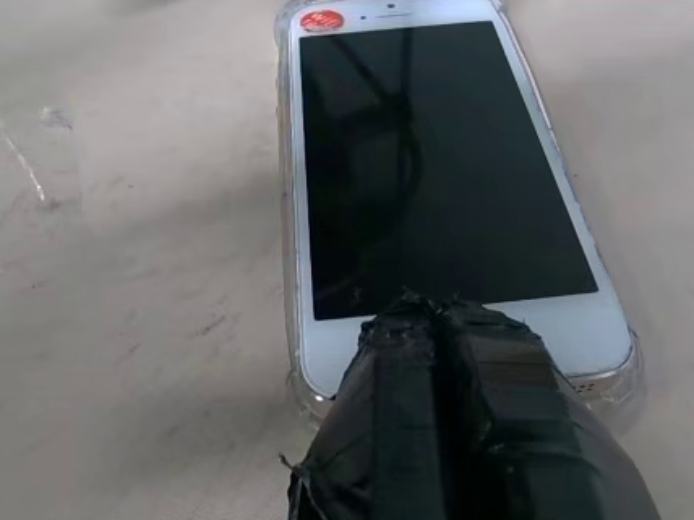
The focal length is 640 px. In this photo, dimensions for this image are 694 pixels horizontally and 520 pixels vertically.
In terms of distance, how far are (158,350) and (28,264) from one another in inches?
1.48

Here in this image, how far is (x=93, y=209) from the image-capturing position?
0.457 ft

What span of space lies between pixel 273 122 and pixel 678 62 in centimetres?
9.8

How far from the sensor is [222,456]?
10.4 centimetres

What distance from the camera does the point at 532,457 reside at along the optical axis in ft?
0.20

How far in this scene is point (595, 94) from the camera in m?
0.14

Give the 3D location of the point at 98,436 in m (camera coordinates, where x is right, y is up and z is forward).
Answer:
(-0.042, -0.030, 0.108)

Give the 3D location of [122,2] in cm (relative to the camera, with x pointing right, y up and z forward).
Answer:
(-6.2, 7.2, 18.0)

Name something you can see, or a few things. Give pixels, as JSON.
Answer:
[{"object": "clear plastic phone case", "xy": [291, 355]}, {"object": "white smartphone", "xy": [424, 169]}]

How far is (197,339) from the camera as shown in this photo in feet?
0.39

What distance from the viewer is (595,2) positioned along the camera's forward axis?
166 millimetres

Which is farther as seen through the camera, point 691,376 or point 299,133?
point 299,133

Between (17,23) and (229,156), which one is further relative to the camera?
(17,23)

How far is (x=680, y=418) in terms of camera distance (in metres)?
0.10

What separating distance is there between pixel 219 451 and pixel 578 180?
3.43 inches

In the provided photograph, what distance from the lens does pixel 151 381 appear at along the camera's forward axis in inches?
4.47

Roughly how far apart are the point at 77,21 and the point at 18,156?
49 mm

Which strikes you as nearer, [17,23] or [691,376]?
[691,376]
